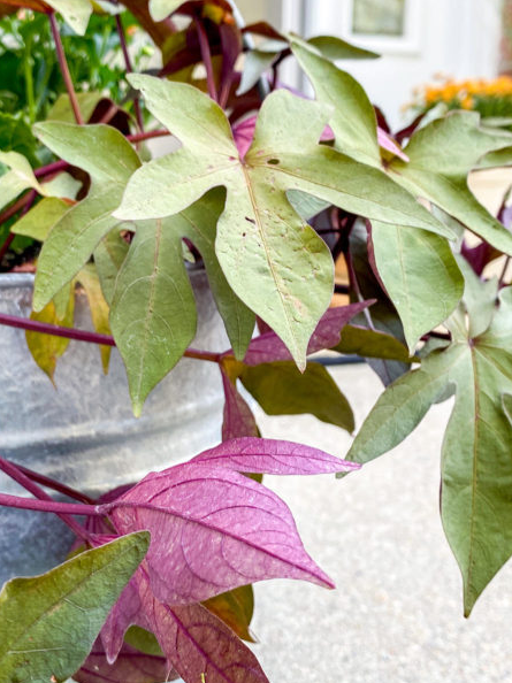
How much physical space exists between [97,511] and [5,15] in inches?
13.1

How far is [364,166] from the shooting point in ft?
1.08

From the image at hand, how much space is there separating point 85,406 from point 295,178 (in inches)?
6.5

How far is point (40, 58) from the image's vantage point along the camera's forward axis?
2.18 ft

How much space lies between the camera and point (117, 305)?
33 centimetres

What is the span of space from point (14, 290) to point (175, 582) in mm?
164

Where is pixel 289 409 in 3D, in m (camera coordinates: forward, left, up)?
(0.44, -0.02, -0.03)

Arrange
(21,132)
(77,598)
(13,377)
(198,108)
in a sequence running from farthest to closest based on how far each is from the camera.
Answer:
(21,132)
(13,377)
(198,108)
(77,598)

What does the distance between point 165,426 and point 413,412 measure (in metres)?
0.14

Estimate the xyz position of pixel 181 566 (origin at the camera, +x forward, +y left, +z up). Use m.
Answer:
(0.27, 0.02, -0.07)

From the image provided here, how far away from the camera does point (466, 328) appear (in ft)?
1.47

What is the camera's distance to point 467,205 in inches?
15.5

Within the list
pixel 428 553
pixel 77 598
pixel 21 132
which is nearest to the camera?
pixel 77 598

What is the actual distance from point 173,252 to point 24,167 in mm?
95

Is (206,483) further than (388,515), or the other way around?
(388,515)

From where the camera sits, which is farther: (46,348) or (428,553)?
(428,553)

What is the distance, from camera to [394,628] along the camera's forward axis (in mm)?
696

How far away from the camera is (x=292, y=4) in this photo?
7.93 feet

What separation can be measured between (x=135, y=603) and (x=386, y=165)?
0.73 ft

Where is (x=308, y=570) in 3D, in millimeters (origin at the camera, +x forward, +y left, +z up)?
(243, -14, -61)

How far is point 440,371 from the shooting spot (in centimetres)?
39

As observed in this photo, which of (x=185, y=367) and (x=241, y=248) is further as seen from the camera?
(x=185, y=367)

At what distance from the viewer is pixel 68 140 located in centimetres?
35
